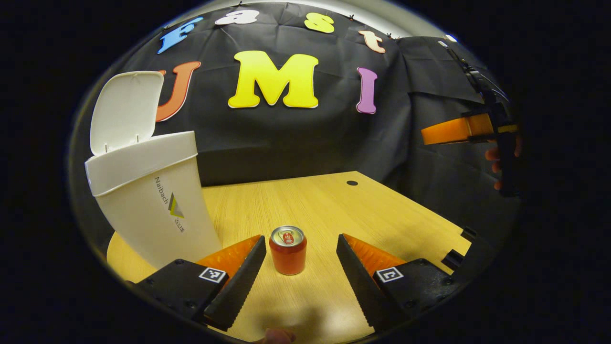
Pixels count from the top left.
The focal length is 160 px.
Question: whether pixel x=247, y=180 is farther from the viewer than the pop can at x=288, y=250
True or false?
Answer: True

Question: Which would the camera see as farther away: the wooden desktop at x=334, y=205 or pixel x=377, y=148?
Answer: Pixel x=377, y=148

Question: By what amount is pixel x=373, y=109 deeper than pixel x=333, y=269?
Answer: 39.4 cm

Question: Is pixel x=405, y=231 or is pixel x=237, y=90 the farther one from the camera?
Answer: Pixel x=237, y=90

